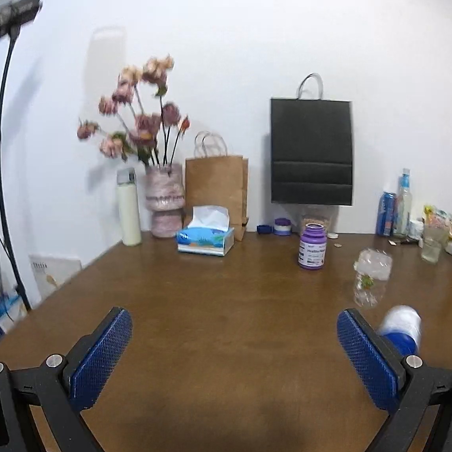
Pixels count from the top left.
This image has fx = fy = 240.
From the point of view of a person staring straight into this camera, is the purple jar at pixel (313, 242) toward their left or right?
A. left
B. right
A
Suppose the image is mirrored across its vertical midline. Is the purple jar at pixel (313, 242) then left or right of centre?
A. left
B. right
A
